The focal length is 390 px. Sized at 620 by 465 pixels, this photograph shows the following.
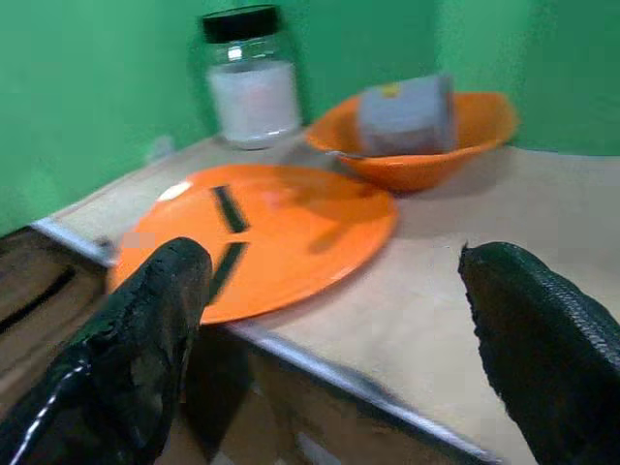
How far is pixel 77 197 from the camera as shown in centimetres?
46.9

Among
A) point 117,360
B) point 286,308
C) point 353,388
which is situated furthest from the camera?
point 286,308

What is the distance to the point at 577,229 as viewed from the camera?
30.5cm

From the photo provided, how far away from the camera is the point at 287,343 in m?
0.245

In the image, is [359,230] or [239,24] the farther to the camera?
[239,24]

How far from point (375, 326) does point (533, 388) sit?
17.8 centimetres

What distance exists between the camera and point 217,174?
1.426ft

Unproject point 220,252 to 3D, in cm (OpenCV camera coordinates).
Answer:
(-7.6, 2.0, 33.3)

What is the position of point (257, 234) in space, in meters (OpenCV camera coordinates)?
(-0.046, 0.006, 0.346)

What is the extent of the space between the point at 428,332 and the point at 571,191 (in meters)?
0.215

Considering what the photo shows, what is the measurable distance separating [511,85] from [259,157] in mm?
289

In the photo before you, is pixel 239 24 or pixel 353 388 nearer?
pixel 353 388

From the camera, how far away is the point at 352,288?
0.911 ft

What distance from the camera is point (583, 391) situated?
0.198 feet

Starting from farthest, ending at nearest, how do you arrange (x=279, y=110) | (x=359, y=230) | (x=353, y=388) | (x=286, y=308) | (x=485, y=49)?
(x=279, y=110), (x=485, y=49), (x=359, y=230), (x=286, y=308), (x=353, y=388)

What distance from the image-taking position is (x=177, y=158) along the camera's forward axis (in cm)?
52.5

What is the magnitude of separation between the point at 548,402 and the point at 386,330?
178 mm

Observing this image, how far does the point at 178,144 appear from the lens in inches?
21.24

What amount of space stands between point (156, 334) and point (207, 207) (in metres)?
0.337

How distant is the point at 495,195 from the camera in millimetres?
352

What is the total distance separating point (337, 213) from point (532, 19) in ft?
0.836

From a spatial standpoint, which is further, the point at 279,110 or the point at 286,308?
the point at 279,110

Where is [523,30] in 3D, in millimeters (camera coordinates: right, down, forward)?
(201, -186, 370)
